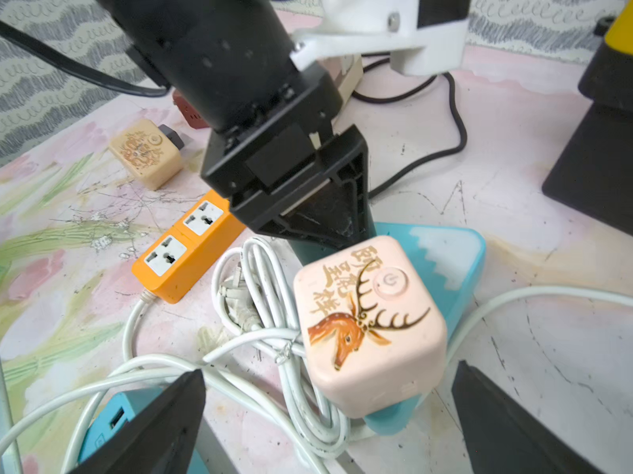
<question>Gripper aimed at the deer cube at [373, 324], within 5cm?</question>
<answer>Yes.</answer>
